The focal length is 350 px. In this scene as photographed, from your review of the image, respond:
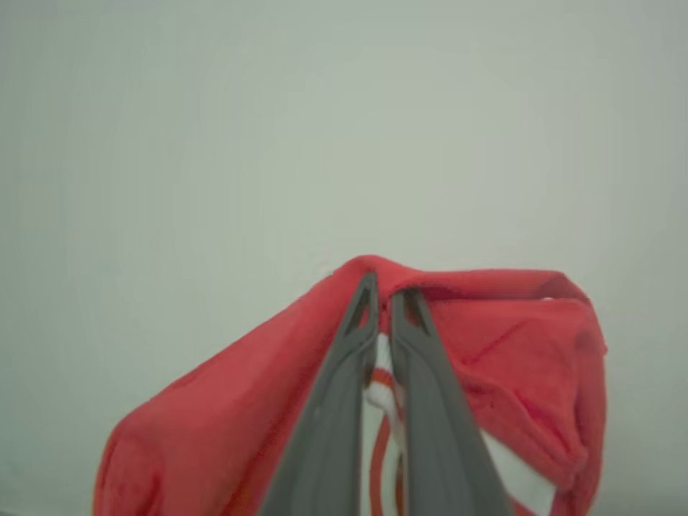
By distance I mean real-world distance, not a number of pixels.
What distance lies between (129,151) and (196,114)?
0.342 ft

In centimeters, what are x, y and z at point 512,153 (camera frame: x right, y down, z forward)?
(19.5, -12.2, 38.9)

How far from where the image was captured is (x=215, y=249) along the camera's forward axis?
469mm

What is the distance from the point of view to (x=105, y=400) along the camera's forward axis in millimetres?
540

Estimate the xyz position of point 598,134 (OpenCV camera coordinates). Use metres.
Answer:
(0.290, -0.143, 0.369)

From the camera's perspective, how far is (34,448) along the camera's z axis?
0.586m

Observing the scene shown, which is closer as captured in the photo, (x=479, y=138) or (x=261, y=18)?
(x=479, y=138)

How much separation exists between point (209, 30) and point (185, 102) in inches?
3.65

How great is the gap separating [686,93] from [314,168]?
437mm

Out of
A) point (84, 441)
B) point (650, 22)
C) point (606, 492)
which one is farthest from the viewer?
point (84, 441)

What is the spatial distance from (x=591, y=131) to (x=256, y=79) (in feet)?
1.301

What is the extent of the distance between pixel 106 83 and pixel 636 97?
64.8cm

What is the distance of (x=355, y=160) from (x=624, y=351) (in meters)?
0.413

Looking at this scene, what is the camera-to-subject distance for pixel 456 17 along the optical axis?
15.16 inches

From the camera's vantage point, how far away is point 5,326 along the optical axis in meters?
0.551

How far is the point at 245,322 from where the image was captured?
0.477 meters

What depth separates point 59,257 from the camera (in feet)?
1.682

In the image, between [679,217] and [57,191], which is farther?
[57,191]

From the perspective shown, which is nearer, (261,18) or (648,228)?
(648,228)

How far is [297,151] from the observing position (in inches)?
17.08

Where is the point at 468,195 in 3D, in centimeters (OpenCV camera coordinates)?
(14.9, -7.5, 40.4)

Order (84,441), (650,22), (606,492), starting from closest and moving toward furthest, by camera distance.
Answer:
(650,22)
(606,492)
(84,441)

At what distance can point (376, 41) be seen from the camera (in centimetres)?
40.1
